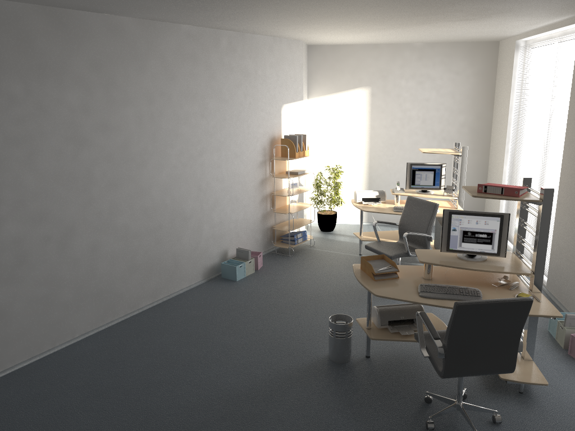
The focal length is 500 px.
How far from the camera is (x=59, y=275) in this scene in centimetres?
452

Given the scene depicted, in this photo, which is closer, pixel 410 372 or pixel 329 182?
pixel 410 372

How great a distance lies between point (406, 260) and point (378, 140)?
2.39m

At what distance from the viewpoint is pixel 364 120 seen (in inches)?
326

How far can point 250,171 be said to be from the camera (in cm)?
668

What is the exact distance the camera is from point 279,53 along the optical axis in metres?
6.88

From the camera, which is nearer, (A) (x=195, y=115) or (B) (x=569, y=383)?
(B) (x=569, y=383)

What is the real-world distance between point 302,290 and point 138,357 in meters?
2.11

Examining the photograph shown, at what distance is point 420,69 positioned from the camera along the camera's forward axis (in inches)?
315

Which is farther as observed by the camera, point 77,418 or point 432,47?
point 432,47

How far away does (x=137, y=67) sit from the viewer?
16.2ft

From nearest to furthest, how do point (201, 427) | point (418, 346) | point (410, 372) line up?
point (201, 427)
point (410, 372)
point (418, 346)

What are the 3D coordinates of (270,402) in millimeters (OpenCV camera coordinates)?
(-126, 1417, 3780)

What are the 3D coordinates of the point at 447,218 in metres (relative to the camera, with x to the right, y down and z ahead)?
(1.35, 0.02, 4.19)

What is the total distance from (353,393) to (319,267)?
281cm

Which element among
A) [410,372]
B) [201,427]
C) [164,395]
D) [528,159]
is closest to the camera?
[201,427]

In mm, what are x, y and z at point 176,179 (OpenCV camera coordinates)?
(-1242, -399, 5576)

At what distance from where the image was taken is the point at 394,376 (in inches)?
161

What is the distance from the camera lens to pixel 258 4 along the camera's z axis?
4.16 metres

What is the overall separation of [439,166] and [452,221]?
2739 millimetres

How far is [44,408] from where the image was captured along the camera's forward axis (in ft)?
12.3

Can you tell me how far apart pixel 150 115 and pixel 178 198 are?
3.25ft

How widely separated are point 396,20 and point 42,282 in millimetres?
4313
